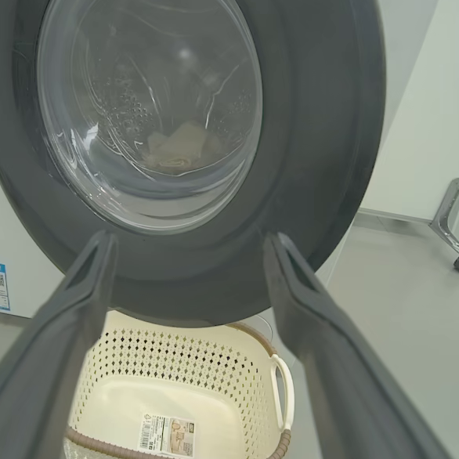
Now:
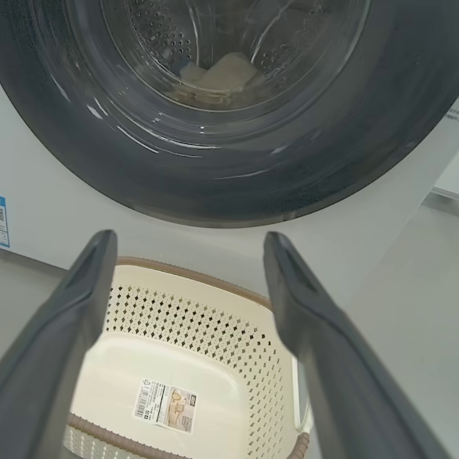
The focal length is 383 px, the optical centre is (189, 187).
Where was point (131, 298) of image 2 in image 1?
[125, 340]
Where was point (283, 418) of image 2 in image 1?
[270, 425]
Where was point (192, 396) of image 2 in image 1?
[190, 424]
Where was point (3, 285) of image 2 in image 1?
[6, 347]
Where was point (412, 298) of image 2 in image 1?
[380, 313]
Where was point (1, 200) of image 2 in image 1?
[1, 267]
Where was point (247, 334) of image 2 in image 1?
[231, 359]
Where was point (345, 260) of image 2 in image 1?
hidden
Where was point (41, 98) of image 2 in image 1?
[36, 175]
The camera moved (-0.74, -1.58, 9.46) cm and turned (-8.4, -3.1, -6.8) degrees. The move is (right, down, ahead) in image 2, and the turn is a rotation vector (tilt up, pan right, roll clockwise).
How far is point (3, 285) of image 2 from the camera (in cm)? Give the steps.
In image 1: (6, 347)
Lens distortion: small
With the camera's turn undone = (6, 347) rotated by (8.4, 3.1, 6.8) degrees = (25, 262)
Disparity in y = 262 - 285 = -23 px
Pixels from centre = 262 - 187 = 75 px
Depth = (focal length · move down - pixels from centre · move ahead) / disparity = (383 · (-1.58) - 75 · 9.46) / (-23) = (-605.14 - 709.5) / (-23) = -1314.64 / (-23) = 57.2 cm
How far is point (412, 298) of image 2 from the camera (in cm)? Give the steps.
In image 1: (380, 313)
Lens distortion: small
With the camera's turn undone = (380, 313) rotated by (8.4, 3.1, 6.8) degrees = (385, 278)
Disparity in x = 385 - 412 = -27 px
Pixels from centre = 385 - 189 = 196 px
Depth = (focal length · move right - pixels from centre · move ahead) / disparity = (383 · (-0.74) - 196 · 9.46) / (-27) = (-283.42 - 1854.16) / (-27) = -2137.58 / (-27) = 79.2 cm
